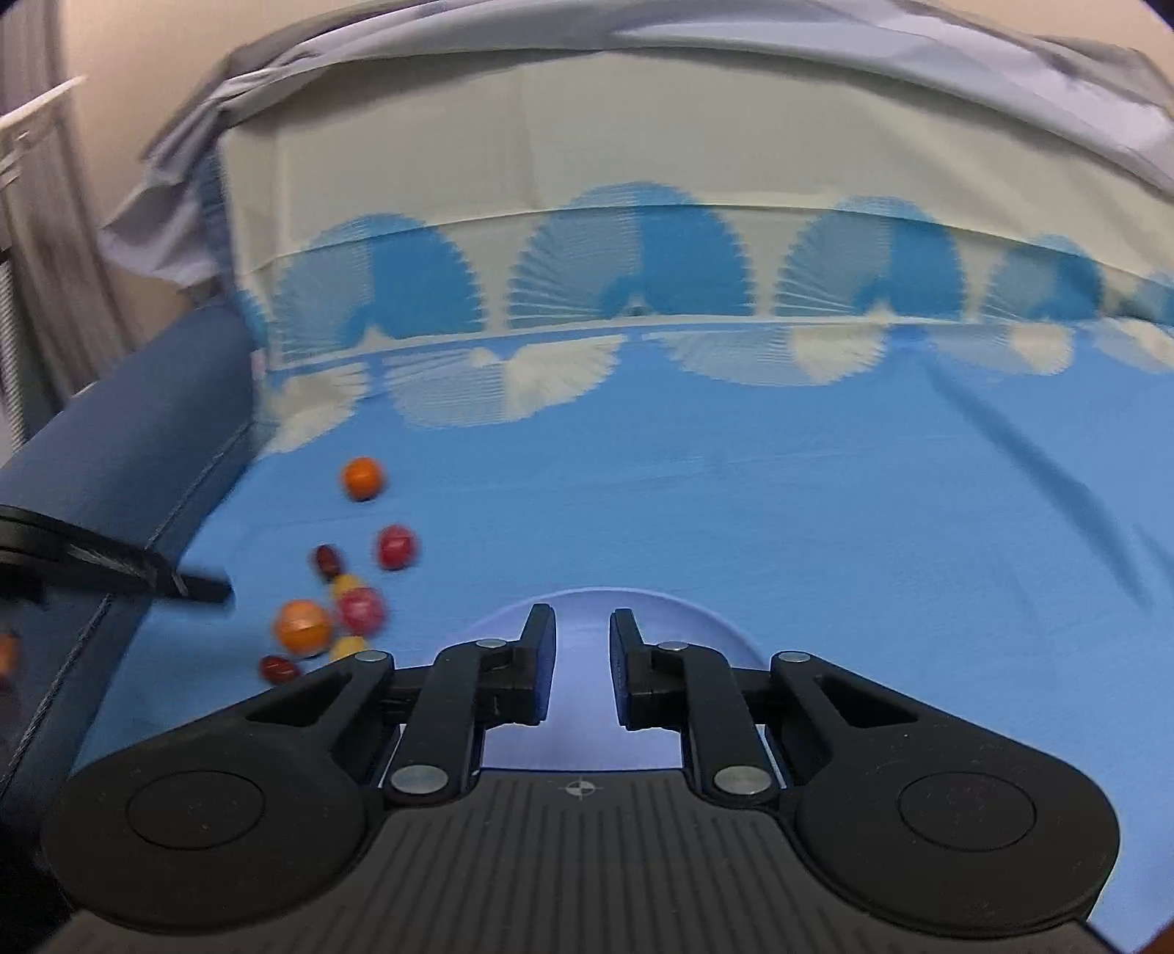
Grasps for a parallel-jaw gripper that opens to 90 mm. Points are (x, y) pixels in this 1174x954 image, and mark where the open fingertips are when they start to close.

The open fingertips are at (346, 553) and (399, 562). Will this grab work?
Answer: No

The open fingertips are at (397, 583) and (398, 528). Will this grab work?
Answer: Yes

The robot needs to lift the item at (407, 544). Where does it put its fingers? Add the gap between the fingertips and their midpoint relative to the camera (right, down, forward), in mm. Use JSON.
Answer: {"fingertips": [[368, 571], [429, 538]], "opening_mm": 52, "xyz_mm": [-131, 47, 388]}

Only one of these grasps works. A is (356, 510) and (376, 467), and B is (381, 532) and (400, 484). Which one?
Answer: A

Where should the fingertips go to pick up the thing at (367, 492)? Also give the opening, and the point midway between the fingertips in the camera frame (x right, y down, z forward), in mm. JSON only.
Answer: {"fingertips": [[332, 501], [401, 473]], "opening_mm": 68, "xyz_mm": [-187, -3, 461]}

